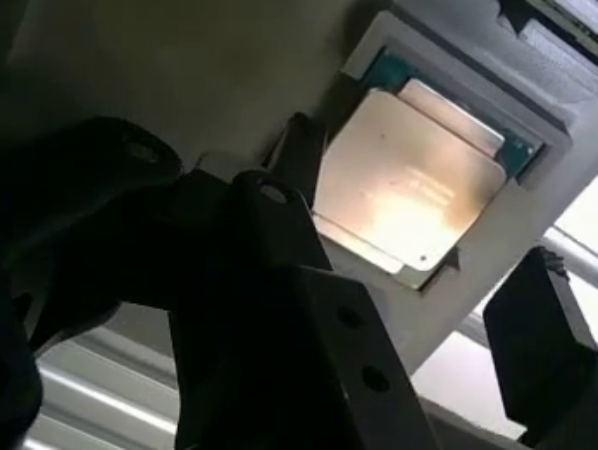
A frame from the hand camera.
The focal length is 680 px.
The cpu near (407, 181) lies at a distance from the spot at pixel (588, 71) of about 5.1 cm.
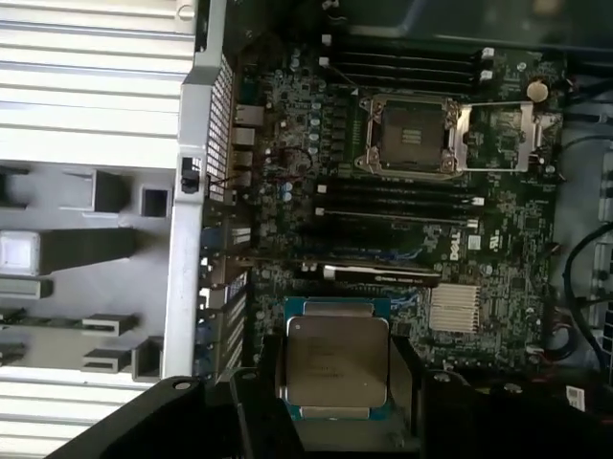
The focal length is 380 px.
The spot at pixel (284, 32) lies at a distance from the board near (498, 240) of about 28.2 cm.
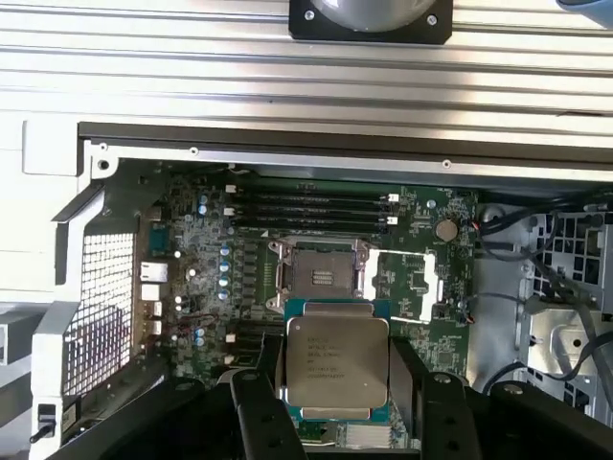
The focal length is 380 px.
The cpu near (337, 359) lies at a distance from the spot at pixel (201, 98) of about 31.2 cm.
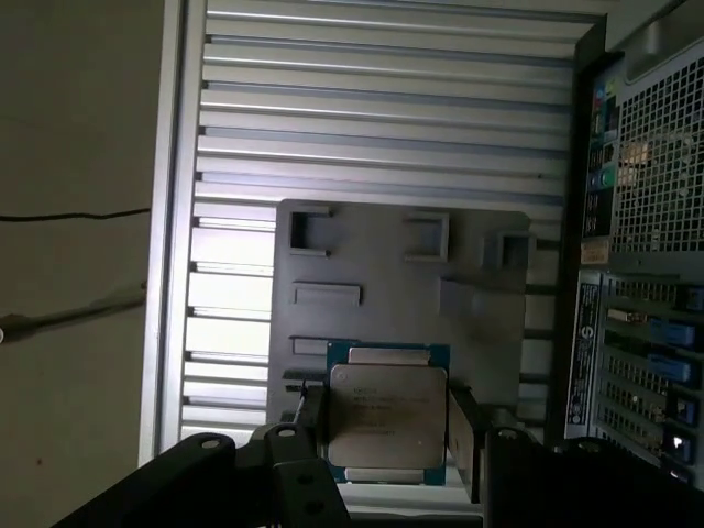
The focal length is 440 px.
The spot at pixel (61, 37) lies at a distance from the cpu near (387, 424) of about 150.6 cm.
